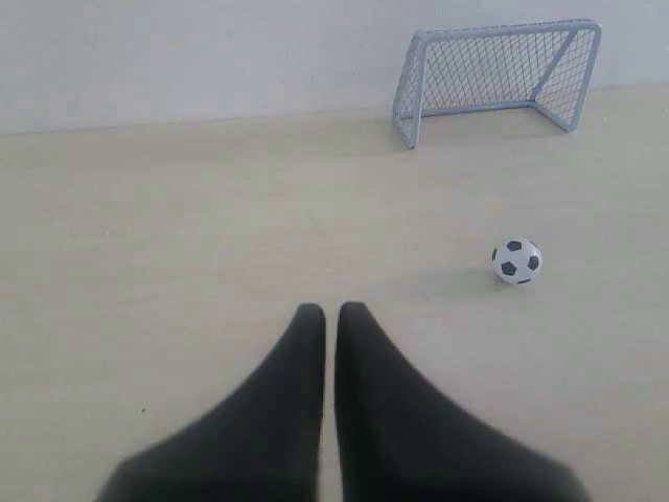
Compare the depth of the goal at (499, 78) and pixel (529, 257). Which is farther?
goal at (499, 78)

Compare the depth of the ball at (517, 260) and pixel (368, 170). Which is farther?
pixel (368, 170)

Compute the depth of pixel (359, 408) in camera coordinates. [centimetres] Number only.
7.5

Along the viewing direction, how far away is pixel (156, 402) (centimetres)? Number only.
31.4

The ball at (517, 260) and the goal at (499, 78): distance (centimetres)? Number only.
36.4

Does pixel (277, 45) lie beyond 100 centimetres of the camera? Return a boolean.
false

